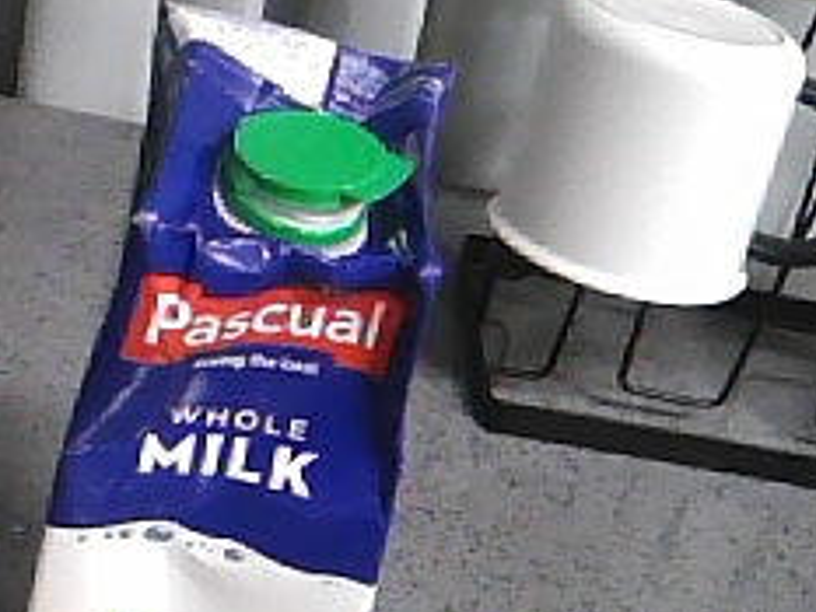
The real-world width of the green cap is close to 3 cm.
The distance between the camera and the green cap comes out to 33 cm.
